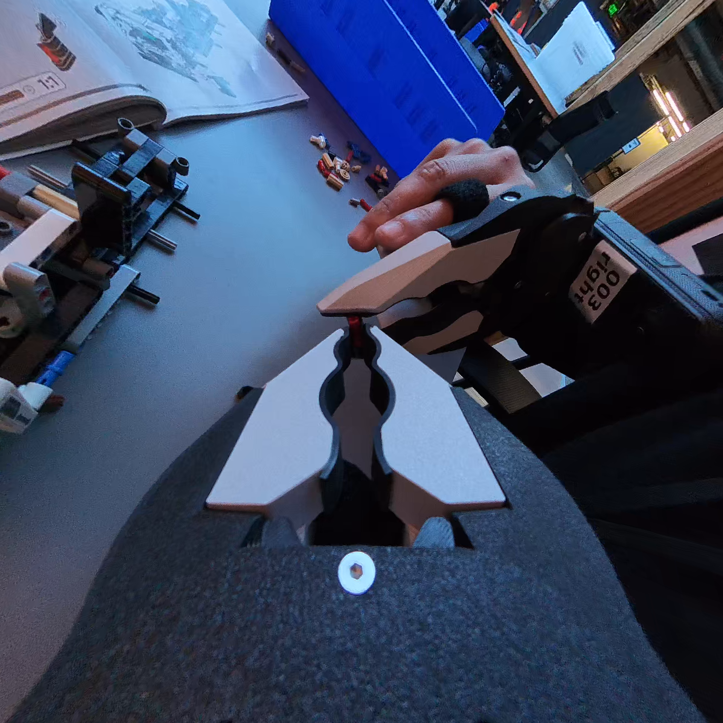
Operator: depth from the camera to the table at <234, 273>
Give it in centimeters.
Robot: 21 cm
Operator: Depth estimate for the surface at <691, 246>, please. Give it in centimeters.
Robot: 45 cm
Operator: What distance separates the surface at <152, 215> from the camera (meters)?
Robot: 0.18 m
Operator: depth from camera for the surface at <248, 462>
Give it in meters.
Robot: 0.07 m
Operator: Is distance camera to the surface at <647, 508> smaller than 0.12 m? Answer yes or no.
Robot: no
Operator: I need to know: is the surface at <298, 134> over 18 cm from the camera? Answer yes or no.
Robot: yes
